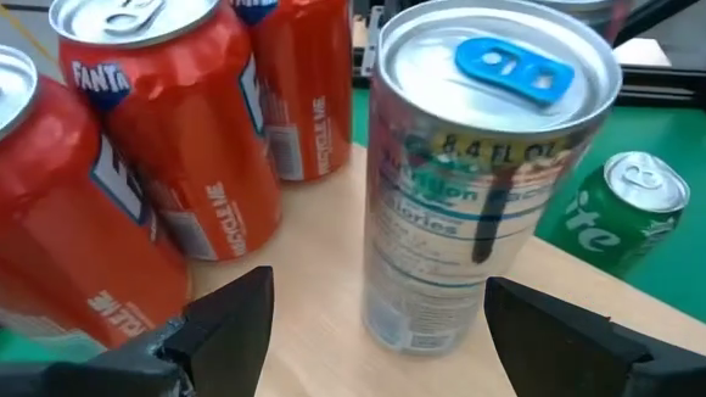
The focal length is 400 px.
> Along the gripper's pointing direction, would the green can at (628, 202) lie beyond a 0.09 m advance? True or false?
True.
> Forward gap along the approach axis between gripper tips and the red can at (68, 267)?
About 0.008 m.
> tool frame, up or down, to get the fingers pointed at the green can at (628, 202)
Down.
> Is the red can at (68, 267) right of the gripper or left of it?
Left.
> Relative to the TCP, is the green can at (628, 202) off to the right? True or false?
True.
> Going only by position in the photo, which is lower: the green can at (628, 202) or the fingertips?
The fingertips.
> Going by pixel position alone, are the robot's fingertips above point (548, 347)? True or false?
True.
